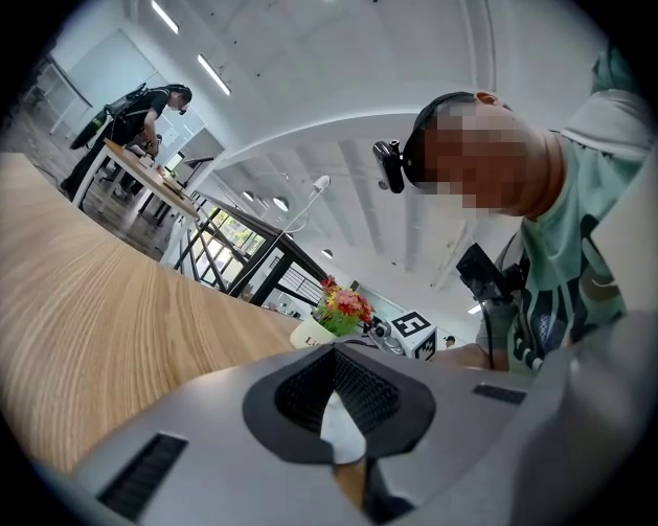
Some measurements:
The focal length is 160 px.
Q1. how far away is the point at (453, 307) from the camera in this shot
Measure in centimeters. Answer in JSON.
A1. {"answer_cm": 483.2}

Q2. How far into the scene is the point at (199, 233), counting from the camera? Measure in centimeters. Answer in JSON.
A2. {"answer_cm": 138.4}

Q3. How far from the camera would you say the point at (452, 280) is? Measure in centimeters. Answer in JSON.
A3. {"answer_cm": 425.5}

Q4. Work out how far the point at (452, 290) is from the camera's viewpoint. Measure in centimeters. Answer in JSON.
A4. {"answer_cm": 460.7}

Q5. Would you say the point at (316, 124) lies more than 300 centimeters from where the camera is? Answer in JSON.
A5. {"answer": false}

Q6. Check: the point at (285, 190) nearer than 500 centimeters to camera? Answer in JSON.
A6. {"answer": false}

